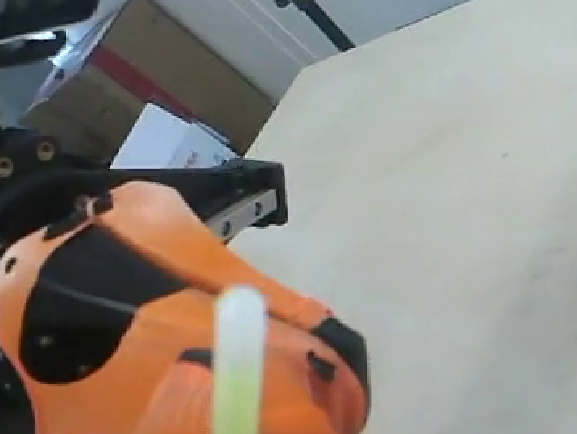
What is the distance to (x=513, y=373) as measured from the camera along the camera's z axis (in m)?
0.456

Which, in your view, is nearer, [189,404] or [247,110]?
[189,404]

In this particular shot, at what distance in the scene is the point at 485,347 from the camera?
48.3 cm

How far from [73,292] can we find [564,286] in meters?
0.364

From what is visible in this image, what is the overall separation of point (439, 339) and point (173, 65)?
1572 millimetres

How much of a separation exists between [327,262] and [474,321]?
0.210 m

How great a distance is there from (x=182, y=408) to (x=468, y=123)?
0.606 metres

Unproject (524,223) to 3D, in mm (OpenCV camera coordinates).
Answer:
(153, 4, 531)

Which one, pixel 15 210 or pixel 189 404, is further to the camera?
pixel 15 210

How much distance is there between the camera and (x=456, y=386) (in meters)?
0.481

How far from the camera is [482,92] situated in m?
0.683

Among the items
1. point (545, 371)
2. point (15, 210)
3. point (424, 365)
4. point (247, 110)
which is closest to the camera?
point (15, 210)

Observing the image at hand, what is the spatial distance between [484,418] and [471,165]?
0.763 feet

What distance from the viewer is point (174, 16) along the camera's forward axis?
1953mm

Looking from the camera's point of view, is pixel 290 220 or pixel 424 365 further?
pixel 290 220

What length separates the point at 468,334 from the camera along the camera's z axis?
19.78 inches

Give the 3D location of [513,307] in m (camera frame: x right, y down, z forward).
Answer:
(0.134, 0.054, 0.489)

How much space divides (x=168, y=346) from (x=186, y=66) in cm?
189.2

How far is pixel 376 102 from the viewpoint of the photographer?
0.842 metres

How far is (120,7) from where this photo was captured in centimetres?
200.4

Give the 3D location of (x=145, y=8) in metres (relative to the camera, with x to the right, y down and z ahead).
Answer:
(-0.358, -0.522, 1.962)

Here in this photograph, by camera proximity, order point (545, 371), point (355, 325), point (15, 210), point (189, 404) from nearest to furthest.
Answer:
point (189, 404)
point (15, 210)
point (545, 371)
point (355, 325)

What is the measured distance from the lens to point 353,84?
925 mm
